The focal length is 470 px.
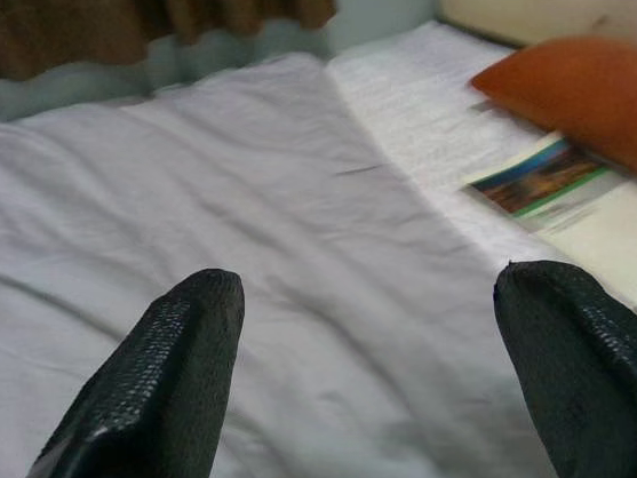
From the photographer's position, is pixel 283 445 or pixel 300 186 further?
pixel 300 186

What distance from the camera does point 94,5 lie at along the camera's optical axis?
0.864m

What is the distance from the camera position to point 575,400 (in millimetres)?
68

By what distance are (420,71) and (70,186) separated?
2.328ft

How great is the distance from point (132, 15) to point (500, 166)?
2.381 ft

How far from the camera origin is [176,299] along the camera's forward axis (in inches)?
3.18

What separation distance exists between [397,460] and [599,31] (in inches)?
32.73

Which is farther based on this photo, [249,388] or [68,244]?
[68,244]

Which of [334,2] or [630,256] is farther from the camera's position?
[334,2]

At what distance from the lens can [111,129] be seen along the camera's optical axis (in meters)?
0.894

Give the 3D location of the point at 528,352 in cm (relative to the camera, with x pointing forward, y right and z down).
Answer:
(8.5, 3.9, 2.1)

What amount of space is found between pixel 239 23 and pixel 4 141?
50.8cm

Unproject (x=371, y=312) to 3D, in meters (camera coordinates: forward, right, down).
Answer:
(0.467, 0.053, 0.075)

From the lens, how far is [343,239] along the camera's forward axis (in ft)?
1.873

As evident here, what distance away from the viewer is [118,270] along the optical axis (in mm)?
580

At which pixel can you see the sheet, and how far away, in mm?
[256, 257], 563 mm

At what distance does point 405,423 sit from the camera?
0.415 meters

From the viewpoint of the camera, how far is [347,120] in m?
0.829

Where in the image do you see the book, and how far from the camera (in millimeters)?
[542,177], 643 millimeters
